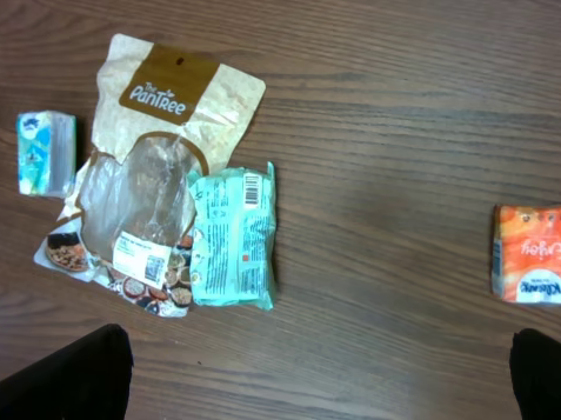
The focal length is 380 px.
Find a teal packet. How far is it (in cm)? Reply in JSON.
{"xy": [232, 194], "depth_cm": 32.3}
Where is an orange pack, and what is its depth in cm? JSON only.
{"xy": [535, 232], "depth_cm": 28.1}
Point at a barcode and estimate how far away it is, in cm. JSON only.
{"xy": [251, 178], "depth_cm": 32.3}
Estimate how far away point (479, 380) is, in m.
0.326
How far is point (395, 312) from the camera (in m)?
0.333
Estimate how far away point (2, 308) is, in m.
0.399
